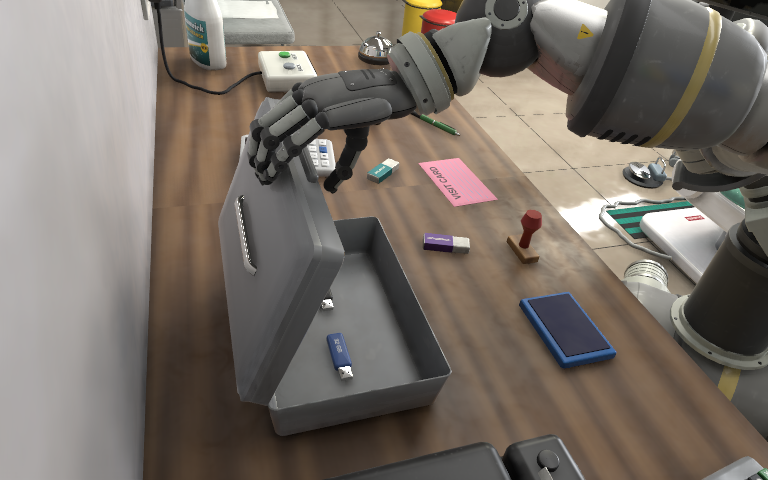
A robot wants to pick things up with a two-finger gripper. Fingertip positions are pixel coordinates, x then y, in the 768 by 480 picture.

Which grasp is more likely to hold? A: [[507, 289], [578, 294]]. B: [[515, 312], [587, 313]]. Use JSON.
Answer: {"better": "B", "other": "slips"}

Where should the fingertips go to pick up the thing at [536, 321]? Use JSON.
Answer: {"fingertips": [[530, 336], [597, 324]]}

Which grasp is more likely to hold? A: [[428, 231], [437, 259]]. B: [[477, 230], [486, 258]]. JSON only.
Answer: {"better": "A", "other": "misses"}

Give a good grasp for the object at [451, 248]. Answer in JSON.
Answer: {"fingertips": [[453, 232], [456, 262]]}

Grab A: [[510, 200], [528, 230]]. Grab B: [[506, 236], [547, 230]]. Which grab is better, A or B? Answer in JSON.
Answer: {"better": "B", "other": "finger_hits_object"}

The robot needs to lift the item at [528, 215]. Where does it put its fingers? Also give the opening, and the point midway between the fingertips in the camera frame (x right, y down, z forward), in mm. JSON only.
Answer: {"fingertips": [[506, 235], [547, 232]], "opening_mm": 60, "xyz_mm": [188, -8, 712]}

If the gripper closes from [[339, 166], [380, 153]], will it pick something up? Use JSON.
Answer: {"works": false, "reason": "misses"}

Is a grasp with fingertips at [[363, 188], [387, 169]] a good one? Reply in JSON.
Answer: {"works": false, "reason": "finger_hits_object"}

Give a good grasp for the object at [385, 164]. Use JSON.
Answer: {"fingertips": [[364, 181], [403, 166]]}

